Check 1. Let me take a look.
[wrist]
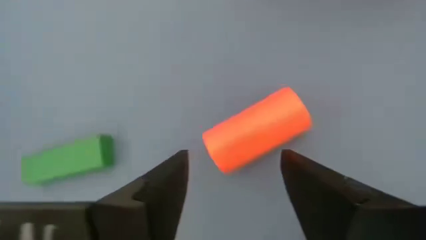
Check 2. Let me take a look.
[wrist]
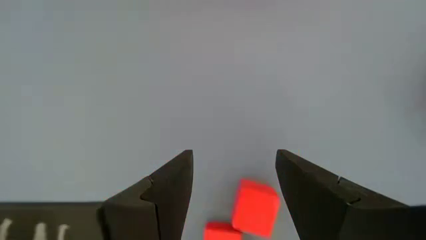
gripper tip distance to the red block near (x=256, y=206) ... 6.7 cm
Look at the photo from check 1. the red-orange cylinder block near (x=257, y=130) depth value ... 12.8 cm
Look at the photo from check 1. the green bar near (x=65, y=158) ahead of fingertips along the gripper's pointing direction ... 5.5 cm
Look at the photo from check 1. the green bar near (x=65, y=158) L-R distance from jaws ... 13.1 cm left
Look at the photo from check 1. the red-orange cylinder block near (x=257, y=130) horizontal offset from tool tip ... 1.5 cm right
